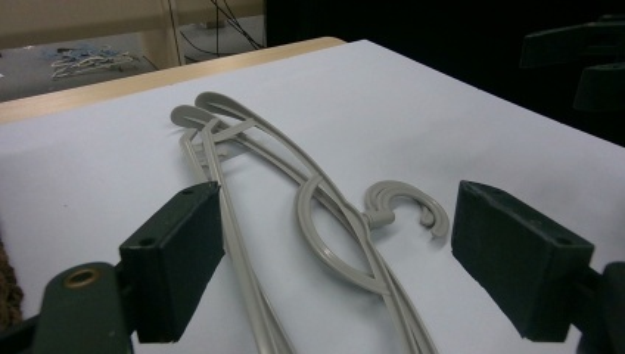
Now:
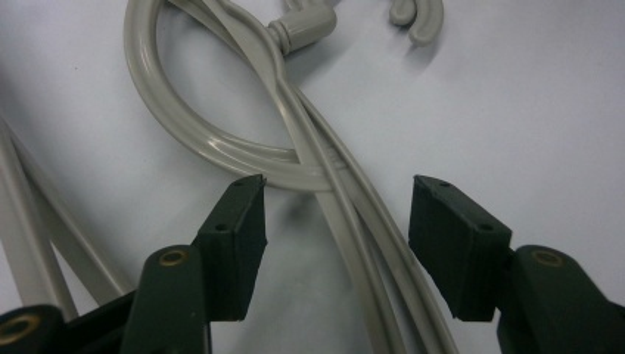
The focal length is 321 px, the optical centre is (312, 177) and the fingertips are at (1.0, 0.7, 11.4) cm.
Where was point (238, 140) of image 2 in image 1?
[340, 258]
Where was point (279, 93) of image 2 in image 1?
[366, 245]
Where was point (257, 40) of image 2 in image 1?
[356, 219]
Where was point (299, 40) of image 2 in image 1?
[376, 223]
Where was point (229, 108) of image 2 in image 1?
[334, 249]
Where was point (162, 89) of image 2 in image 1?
[310, 225]
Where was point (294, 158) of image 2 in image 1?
[371, 276]
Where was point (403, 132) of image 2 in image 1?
[426, 280]
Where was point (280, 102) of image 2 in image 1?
[366, 249]
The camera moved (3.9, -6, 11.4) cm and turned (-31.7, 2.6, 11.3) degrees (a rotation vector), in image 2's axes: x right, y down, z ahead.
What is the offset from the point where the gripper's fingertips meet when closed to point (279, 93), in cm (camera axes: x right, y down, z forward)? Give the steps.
In image 1: (366, 245)
Lens distortion: small
Without the rotation = (366, 245) rotated by (31.7, -2.6, -11.3) degrees = (347, 52)
Shift in x = 347 − 279 = 68 px
Pixels from centre = 347 − 312 = 35 px
Depth = (focal length × move right − pixels from centre × move ahead) / shift = (321 × 3.9 − 35 × 11.4) / 68 = (1251.9 − 399) / 68 = 852.9 / 68 = 12.5 cm
Right of the camera = (x − centre x) × depth / focal length = (279 − 312) × 12.5 / 321 = -1.3 cm
Down from the camera = (y − centre y) × depth / focal length = (93 − 177) × 12.5 / 321 = -3.3 cm
From the fingertips = (right, down, depth) − fingertips = (-1.3, -3.3, 12.5) − (1.0, 0.7, 11.4) = (-2.3, -4.0, 1.1) cm
Would the fingertips close on that exact spot? no
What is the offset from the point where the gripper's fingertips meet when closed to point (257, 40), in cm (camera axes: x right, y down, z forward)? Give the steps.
In image 1: (356, 219)
Lens distortion: small
Without the rotation = (356, 219) rotated by (31.7, -2.6, -11.3) degrees = (333, 25)
Shift in x = 333 − 257 = 76 px
Pixels from centre = 333 − 312 = 21 px
Depth = (focal length × move right − pixels from centre × move ahead) / shift = (321 × 3.9 − 21 × 11.4) / 76 = (1251.9 − 239.4) / 76 = 1012.5 / 76 = 13.3 cm
Right of the camera = (x − centre x) × depth / focal length = (257 − 312) × 13.3 / 321 = -2.3 cm
Down from the camera = (y − centre y) × depth / focal length = (40 − 177) × 13.3 / 321 = -5.7 cm
From the fingertips = (right, down, depth) − fingertips = (-2.3, -5.7, 13.3) − (1.0, 0.7, 11.4) = (-3.3, -6.4, 1.9) cm
Would the fingertips close on that exact spot? no
